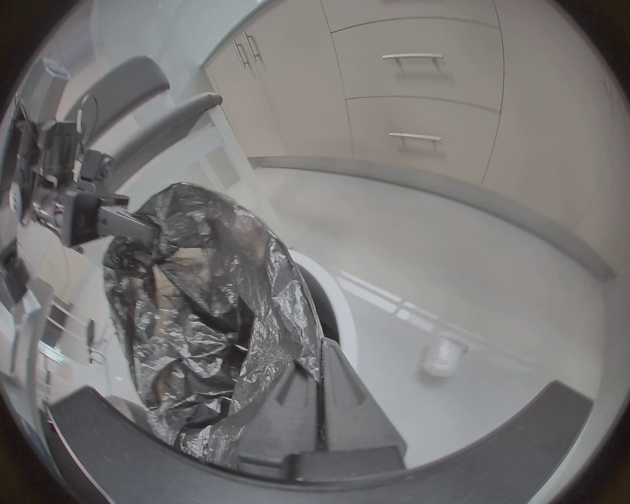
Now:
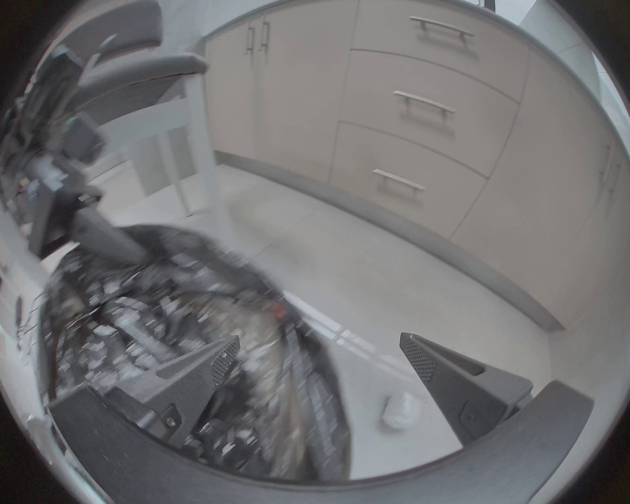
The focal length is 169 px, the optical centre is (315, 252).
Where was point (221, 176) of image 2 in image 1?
[260, 177]
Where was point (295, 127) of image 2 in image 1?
[309, 117]
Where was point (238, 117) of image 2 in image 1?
[259, 123]
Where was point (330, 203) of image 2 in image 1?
[362, 177]
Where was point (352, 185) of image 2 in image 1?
[375, 154]
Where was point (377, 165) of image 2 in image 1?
[392, 129]
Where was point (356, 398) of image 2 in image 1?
[398, 347]
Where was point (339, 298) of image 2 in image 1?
[377, 258]
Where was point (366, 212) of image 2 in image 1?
[396, 177]
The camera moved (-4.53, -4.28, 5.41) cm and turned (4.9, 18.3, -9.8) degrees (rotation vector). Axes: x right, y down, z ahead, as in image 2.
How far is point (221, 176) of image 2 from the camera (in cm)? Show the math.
In image 1: (260, 177)
Lens distortion: too large to triangulate
Depth by eye ~ 82.3 cm
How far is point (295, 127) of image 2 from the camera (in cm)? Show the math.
In image 1: (309, 117)
Lens distortion: too large to triangulate
Depth by eye ~ 51.8 cm
